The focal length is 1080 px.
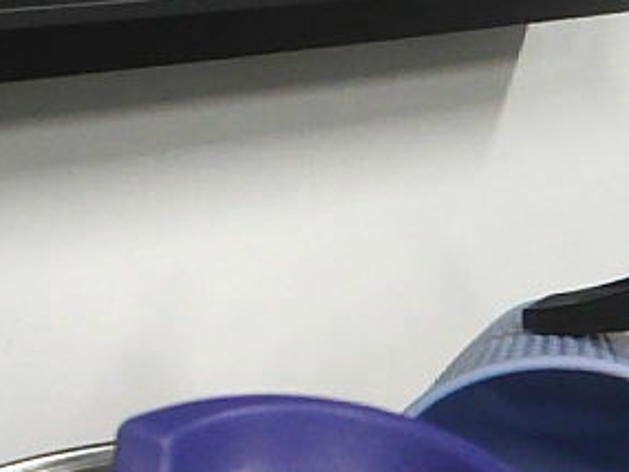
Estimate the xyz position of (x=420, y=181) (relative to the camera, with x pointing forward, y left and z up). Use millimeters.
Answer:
(518, -50, 25)

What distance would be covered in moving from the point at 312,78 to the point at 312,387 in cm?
14.6

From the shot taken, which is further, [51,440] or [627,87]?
[627,87]

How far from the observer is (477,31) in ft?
1.689

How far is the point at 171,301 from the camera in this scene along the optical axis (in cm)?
46.4

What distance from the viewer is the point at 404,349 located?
0.539 meters

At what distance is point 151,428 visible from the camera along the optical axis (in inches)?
4.98

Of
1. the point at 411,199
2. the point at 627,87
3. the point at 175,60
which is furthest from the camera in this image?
the point at 627,87

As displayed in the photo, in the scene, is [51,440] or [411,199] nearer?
[51,440]

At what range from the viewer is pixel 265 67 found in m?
0.462

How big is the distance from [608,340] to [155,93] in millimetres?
236

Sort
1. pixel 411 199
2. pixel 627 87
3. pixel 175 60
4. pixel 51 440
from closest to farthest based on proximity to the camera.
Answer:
pixel 175 60
pixel 51 440
pixel 411 199
pixel 627 87

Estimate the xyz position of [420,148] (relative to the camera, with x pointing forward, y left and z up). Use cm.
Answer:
(51.3, -5.0, 4.1)

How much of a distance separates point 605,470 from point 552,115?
11.76 inches

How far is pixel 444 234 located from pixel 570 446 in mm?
254

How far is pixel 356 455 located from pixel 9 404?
1.110 ft

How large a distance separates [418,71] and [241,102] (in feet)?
0.298

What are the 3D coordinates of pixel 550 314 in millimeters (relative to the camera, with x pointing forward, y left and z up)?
(269, -58, -19)

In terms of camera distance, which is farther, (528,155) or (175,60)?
(528,155)

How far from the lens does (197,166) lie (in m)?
0.456

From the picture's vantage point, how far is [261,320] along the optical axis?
1.610 ft

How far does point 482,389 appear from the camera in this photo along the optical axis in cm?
28.4

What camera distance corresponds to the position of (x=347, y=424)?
13.0 cm
